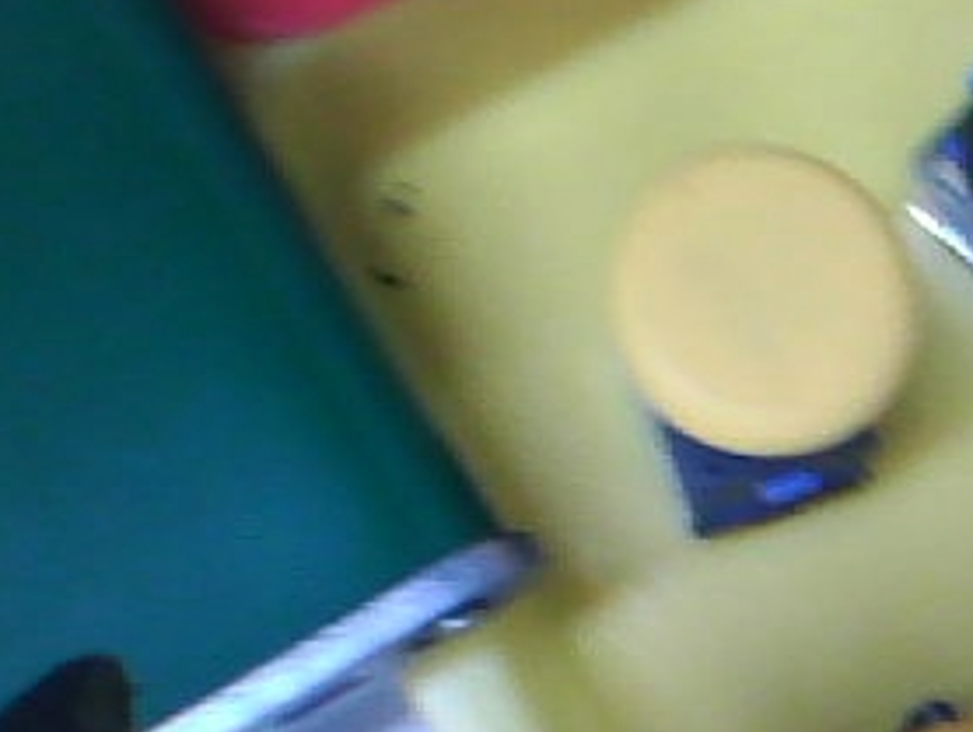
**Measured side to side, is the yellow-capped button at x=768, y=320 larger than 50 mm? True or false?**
False

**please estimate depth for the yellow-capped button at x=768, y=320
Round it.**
Its depth is about 8 in.

